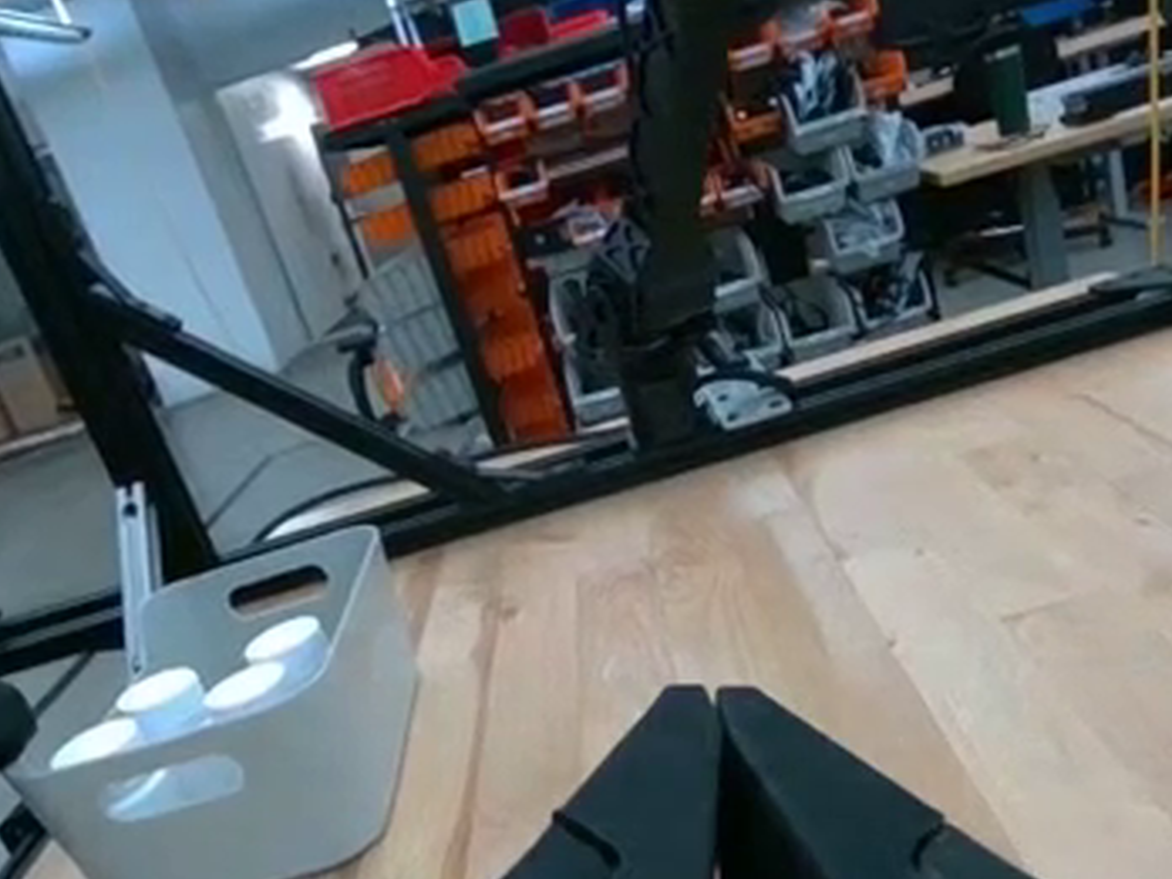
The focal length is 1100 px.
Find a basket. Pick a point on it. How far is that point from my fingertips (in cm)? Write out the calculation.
Where the fingertips would meet: pixel (701, 726), depth ≈ 10.9 cm
Basket: pixel (372, 85), depth ≈ 263.4 cm
Ahead = object depth − fingertip depth = 263.4 − 10.9 = 252.5 cm
Right of the fingertips ≈ -55.1 cm
Down from the fingertips ≈ -111.8 cm
Straight-line distance = √(ahead² + right² + down²) = √(252.5² + (-55.1)² + (-111.8)²) = 281.6 cm
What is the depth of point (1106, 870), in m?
0.326
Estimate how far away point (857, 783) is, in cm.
8.0
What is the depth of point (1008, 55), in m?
2.662
